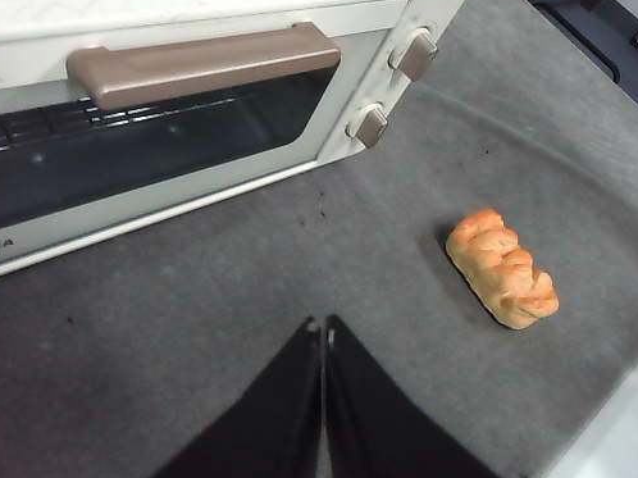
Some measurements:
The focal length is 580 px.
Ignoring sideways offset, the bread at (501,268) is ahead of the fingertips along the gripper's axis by 33 centimetres.
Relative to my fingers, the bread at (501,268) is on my right.
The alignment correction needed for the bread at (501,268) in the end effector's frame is 15 centimetres right and 16 centimetres down.
